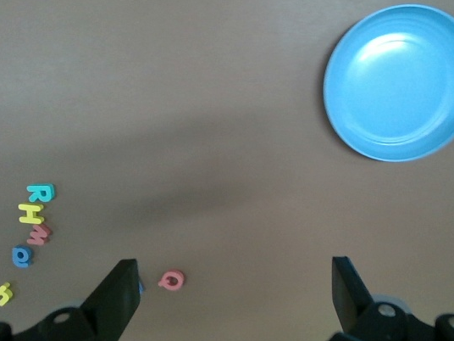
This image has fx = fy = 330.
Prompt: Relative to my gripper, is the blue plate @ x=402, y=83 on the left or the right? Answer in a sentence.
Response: To grasp the blue plate @ x=402, y=83, the jaws have to slide right.

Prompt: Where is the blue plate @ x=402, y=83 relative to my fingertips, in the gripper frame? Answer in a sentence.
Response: In the gripper frame, the offset from the fingertips to the blue plate @ x=402, y=83 is 0.206 meters right, 0.107 meters up and 0.282 meters forward.

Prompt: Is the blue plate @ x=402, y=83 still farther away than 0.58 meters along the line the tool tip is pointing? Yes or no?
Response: No.

